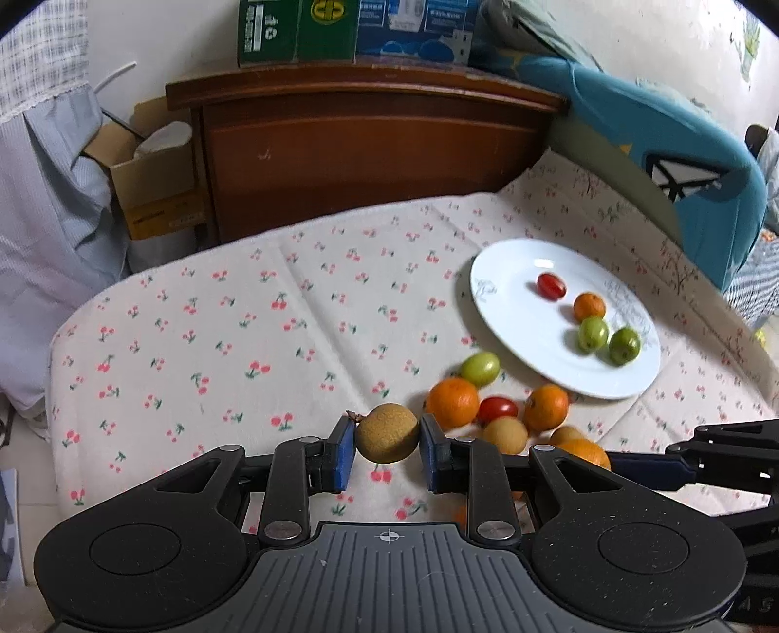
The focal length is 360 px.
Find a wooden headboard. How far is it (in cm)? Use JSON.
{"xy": [370, 151], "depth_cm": 37.7}
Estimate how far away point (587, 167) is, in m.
0.398
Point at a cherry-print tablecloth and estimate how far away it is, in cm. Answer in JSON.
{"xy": [244, 341], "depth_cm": 25.3}
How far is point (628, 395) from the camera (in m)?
0.245
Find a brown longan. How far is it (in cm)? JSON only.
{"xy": [387, 433], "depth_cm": 13.7}
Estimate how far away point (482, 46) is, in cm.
51.1
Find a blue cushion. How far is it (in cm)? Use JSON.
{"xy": [658, 146], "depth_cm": 29.2}
